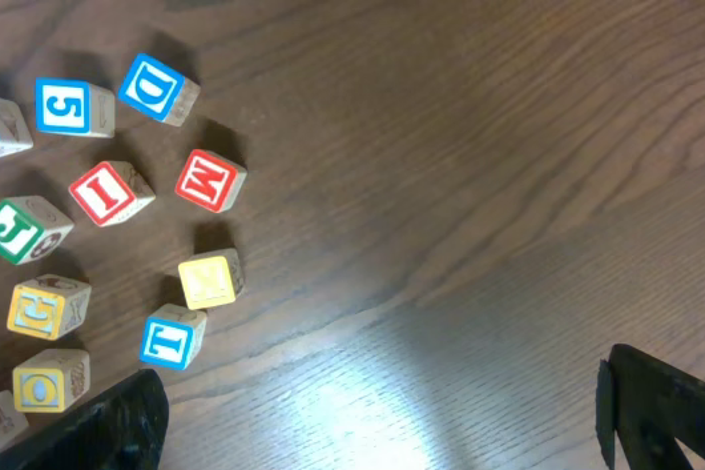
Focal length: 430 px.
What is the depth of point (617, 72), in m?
0.302
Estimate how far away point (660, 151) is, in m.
0.312
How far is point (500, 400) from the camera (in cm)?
33.1
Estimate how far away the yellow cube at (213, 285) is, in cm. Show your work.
Physical size ≈ 3.3 cm
Edges: (206, 254), (217, 304)
Size in pixels = √((217 - 206)² + (304 - 254)²) = 51 px
Distance from the camera = focal length × physical size / size in pixels = 430 × 3.3 / 51 = 27.8 cm
